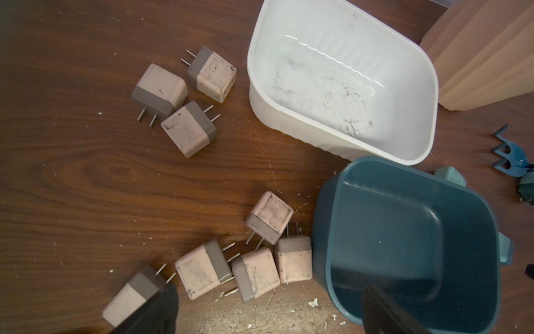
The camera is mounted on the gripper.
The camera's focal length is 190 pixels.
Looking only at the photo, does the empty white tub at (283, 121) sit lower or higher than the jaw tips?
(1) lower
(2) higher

2

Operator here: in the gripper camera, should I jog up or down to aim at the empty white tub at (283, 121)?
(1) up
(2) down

1

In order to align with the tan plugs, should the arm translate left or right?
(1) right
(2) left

2

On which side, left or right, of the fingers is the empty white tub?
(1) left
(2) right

2

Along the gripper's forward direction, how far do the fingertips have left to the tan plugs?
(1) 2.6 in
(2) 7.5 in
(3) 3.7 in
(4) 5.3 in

1

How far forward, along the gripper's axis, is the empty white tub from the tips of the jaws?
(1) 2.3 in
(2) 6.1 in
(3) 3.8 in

2

